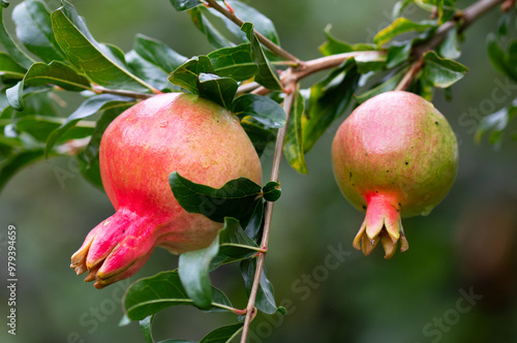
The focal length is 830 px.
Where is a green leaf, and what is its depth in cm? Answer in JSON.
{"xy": [162, 295], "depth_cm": 30.8}
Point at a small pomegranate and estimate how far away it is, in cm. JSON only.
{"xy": [148, 184], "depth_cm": 31.1}
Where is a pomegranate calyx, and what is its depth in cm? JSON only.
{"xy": [381, 226], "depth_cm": 33.7}
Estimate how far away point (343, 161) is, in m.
0.354
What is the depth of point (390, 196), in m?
0.342
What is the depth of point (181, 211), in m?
0.316
